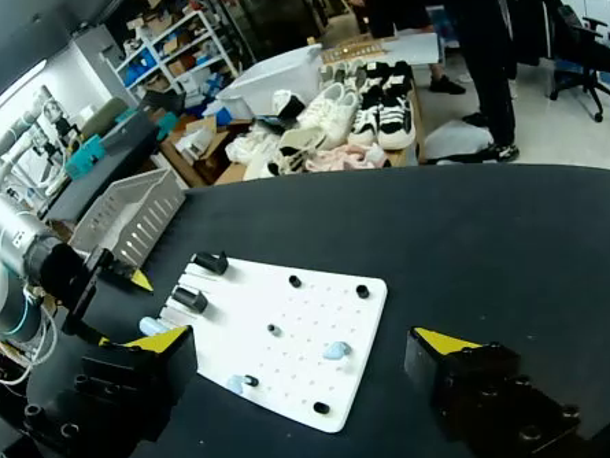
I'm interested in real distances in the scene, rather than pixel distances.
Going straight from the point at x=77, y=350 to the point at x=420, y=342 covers 63.6 centimetres.
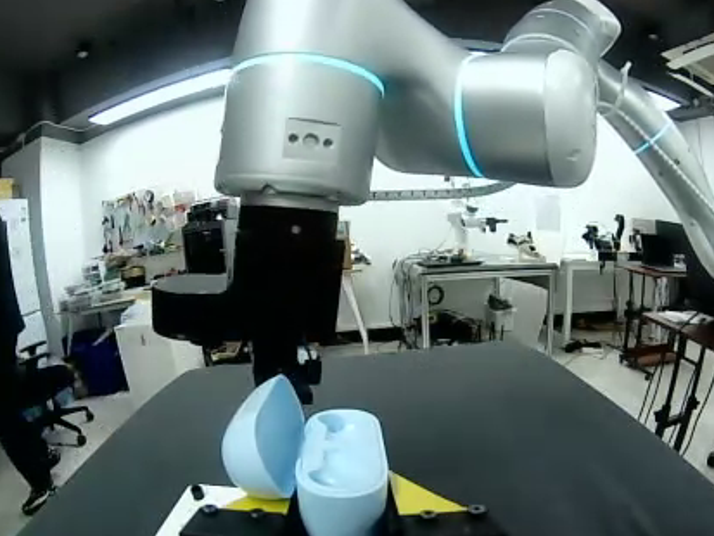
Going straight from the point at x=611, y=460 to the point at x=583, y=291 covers 338.6 centimetres.
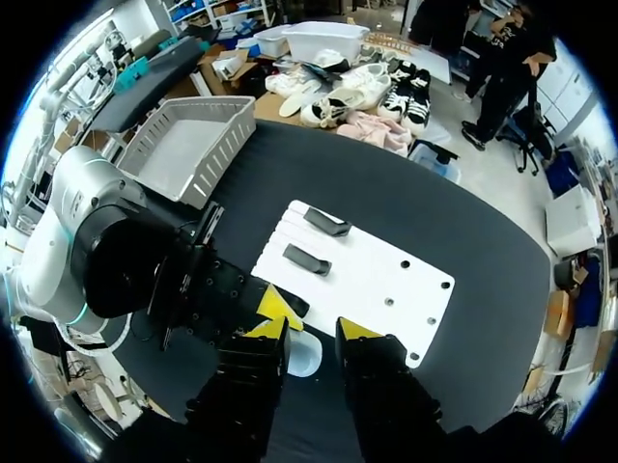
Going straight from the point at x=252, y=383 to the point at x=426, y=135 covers 168.8 centimetres.
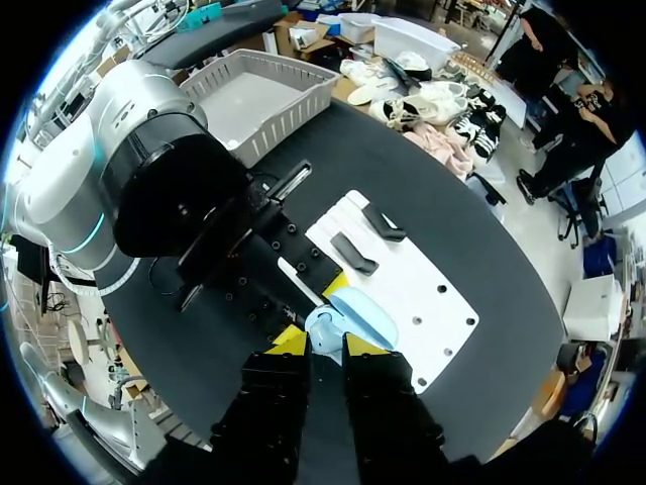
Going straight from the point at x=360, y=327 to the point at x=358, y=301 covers 1.6 centimetres.
